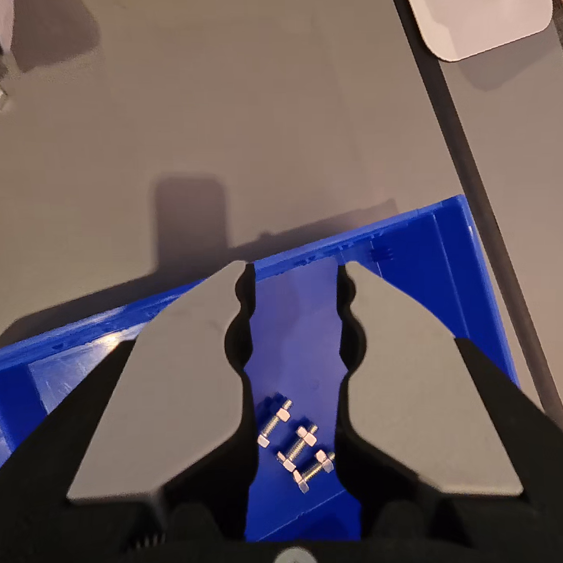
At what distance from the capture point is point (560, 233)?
403 millimetres

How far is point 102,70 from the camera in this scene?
0.284 m

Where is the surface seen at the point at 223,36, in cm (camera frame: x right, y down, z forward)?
(-4.2, -18.0, 30.8)

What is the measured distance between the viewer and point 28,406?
0.818 ft

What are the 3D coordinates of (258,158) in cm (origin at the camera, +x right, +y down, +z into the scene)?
(-1.7, -9.3, 31.4)

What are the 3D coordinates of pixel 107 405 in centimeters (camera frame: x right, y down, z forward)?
(-3.3, 2.4, 7.9)

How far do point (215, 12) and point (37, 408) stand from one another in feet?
0.978

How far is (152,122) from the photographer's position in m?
0.293

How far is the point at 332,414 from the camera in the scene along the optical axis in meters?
0.324

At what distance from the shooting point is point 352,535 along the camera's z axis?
27.8cm

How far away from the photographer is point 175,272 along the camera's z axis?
0.966 feet

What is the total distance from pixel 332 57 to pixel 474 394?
0.326 metres

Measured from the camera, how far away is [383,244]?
0.319 m

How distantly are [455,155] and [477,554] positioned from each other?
1.233ft

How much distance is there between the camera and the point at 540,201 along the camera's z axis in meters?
0.396
